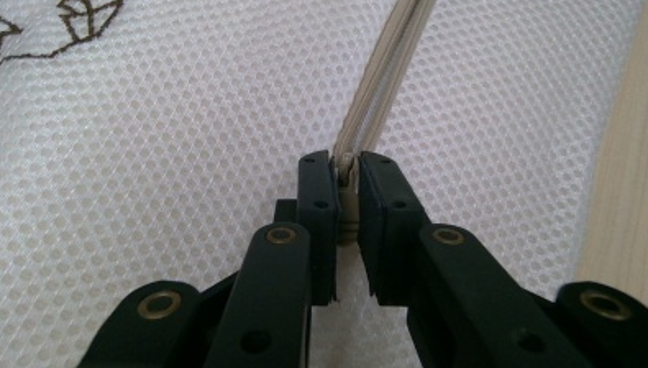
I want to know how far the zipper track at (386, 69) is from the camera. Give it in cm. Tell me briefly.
The depth is 13.0 centimetres.
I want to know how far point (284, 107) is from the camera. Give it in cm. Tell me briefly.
The depth is 12.4 centimetres.
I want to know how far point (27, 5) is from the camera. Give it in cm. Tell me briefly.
The depth is 12.2 centimetres.
